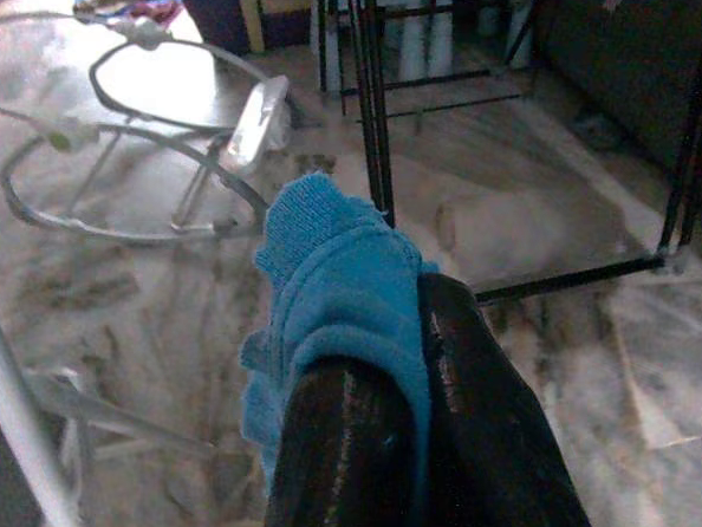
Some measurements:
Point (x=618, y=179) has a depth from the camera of 1.12 metres.
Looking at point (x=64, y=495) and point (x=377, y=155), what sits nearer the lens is point (x=64, y=495).
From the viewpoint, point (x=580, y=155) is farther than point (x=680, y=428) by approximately 0.43 metres.
